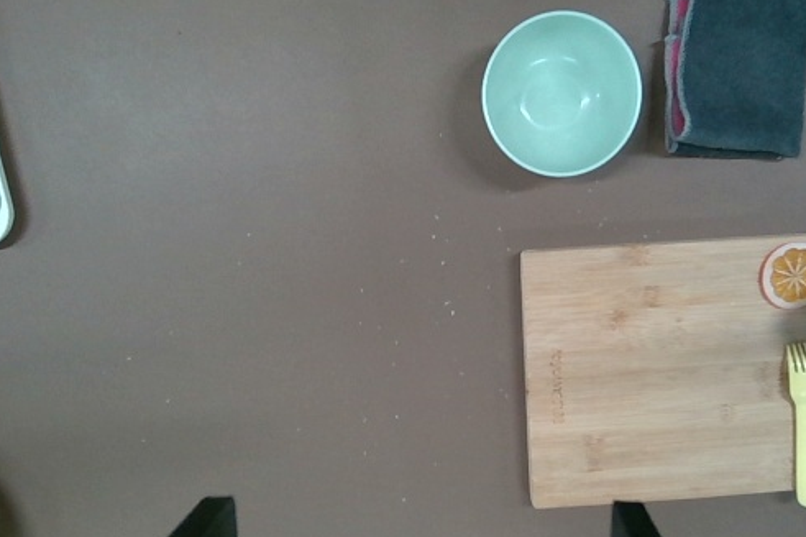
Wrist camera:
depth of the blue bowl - 51cm
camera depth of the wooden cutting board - 55cm
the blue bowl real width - 12cm
